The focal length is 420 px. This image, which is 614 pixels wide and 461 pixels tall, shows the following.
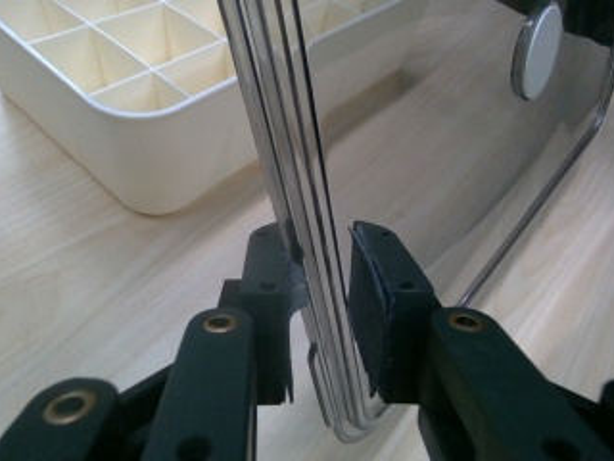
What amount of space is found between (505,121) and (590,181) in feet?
0.259

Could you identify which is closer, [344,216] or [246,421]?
[246,421]

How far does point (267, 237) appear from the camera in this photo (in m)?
0.101

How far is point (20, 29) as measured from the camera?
0.276 meters

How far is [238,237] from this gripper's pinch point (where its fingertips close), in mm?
130

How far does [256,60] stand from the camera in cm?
7.0

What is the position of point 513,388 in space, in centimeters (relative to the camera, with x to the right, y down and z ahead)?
(2.8, 2.2, 5.8)

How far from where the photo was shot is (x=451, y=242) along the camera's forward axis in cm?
26.4

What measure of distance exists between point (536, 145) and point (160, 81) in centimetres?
29.1

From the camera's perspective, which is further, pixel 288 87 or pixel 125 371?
pixel 125 371

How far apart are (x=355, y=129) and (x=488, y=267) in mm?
136

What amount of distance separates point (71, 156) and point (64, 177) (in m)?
0.016

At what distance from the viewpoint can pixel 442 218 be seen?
276 mm

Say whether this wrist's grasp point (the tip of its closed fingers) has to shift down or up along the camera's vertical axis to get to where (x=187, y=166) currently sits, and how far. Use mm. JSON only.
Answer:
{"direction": "up", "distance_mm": 41}

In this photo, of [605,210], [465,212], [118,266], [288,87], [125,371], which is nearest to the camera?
[288,87]

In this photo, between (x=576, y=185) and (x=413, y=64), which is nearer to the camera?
(x=576, y=185)

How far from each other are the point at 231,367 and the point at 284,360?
22 millimetres

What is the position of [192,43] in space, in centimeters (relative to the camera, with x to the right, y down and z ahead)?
(-8.1, -13.3, 29.1)

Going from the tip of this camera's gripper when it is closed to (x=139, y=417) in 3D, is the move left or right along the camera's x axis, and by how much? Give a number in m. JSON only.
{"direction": "left", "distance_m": 0.029}

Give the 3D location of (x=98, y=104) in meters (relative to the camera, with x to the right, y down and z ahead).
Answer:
(-0.088, -0.053, 0.170)

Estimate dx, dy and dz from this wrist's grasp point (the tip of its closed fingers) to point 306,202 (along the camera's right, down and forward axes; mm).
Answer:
(-2, -13, -35)

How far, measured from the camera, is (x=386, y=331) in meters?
0.080

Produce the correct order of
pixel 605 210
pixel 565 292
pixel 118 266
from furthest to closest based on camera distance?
pixel 605 210 > pixel 565 292 > pixel 118 266

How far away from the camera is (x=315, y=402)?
190mm

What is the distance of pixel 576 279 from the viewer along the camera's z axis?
265 mm

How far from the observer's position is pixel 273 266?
0.086 m

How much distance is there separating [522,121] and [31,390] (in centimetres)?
39.2
